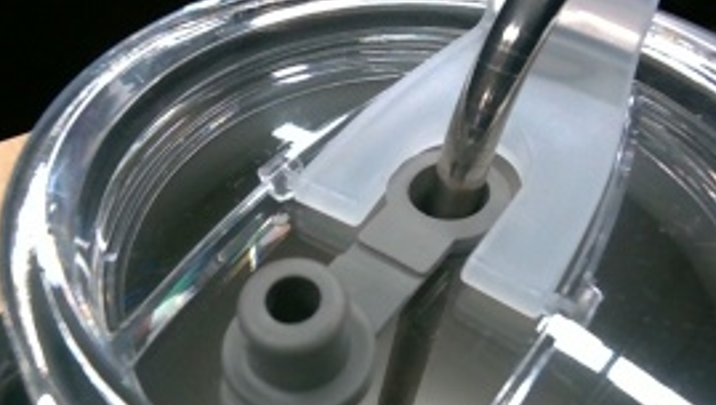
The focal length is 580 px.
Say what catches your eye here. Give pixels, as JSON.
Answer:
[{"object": "clear lid", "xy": [467, 259]}, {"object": "bent metal straw", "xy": [501, 38]}]

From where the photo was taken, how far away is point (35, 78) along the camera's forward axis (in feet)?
3.98

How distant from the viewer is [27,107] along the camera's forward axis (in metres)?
1.22

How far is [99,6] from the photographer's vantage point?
4.103ft

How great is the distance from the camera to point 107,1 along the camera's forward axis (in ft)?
4.12
